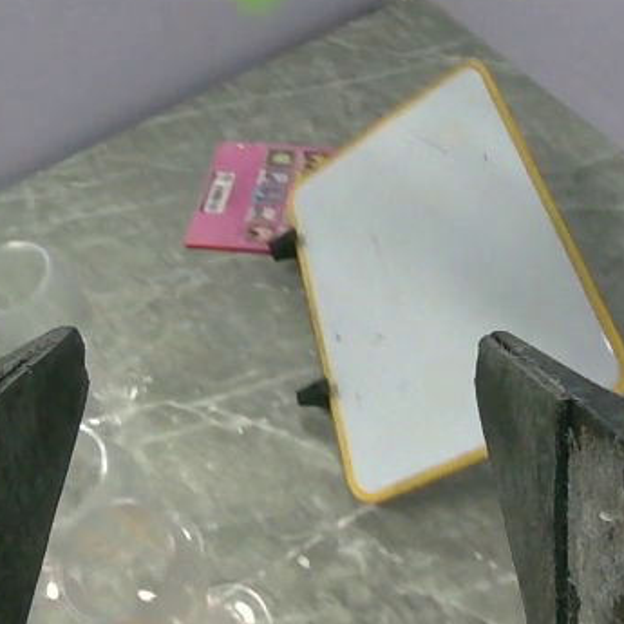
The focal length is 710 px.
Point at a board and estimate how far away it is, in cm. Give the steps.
Pixel: (449, 281)
Opposite edges: (317, 336), (562, 220)
Apparent size = sqrt((562 - 317)**2 + (336 - 220)**2) = 271 px
True size ~ 21.0 cm
Depth = focal length * true size / apparent size = 710 * 21.0 / 271 = 55.0 cm
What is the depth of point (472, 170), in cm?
53.5
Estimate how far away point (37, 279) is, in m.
0.496
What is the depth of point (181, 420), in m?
0.583
